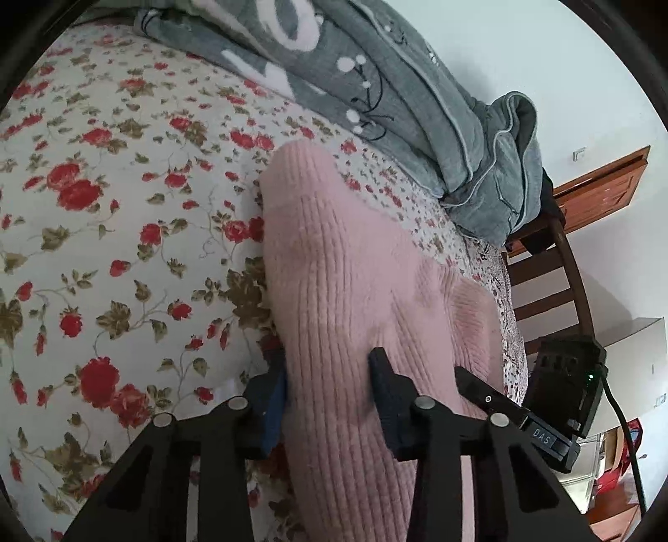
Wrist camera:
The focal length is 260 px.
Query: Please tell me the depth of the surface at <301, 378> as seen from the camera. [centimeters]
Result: I'd estimate 10.3 centimeters.
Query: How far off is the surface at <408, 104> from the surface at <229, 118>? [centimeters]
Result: approx 24.7 centimeters
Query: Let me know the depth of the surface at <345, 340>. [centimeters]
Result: I'd say 11.1 centimeters.
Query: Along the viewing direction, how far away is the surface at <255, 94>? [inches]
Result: 7.9 inches or so.
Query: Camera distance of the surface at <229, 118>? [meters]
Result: About 0.167 meters.
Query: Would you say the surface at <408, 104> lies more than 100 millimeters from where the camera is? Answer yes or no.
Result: Yes.
